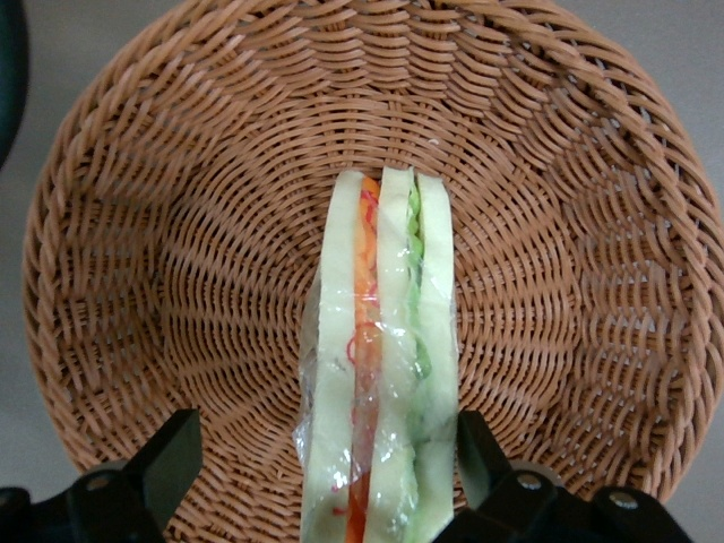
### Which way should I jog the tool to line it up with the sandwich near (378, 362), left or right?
Right, I think.

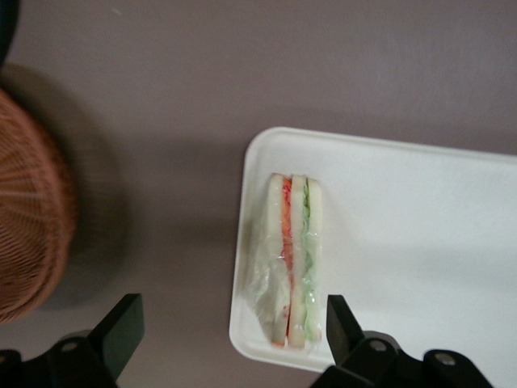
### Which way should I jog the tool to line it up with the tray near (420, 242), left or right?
Right, I think.

